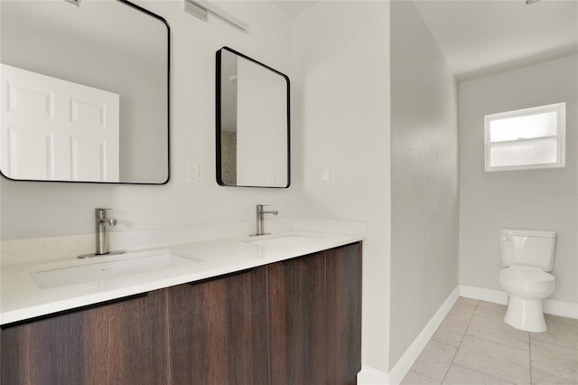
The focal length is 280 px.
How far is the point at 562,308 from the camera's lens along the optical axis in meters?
2.78

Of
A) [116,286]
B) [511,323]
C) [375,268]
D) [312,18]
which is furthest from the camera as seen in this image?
[511,323]

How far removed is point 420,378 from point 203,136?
2.03 m

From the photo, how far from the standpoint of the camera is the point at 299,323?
1325mm

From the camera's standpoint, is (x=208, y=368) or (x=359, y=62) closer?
(x=208, y=368)

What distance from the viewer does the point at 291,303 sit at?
128cm

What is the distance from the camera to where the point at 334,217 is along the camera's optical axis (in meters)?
1.93

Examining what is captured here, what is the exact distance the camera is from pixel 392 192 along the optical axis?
5.52ft

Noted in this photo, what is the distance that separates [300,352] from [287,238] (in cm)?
73

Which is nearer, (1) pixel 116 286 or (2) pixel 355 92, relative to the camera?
(1) pixel 116 286

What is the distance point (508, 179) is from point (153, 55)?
352 centimetres

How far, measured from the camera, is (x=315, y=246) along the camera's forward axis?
139cm

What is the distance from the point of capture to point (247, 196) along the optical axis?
72.7 inches

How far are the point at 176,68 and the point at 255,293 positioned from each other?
47.2 inches

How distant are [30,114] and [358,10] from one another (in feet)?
5.99

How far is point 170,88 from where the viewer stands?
4.71ft

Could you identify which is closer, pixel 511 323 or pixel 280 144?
pixel 280 144

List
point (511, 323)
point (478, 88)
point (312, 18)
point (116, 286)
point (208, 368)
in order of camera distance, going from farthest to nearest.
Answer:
1. point (478, 88)
2. point (511, 323)
3. point (312, 18)
4. point (208, 368)
5. point (116, 286)

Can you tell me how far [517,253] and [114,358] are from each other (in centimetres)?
346

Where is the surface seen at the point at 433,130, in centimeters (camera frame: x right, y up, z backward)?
(125, 54, -244)

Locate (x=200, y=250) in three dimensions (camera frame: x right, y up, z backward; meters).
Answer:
(-0.40, -0.26, -1.27)

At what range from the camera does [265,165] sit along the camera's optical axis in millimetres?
1968

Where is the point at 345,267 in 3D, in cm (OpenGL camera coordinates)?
(33, -43, -162)
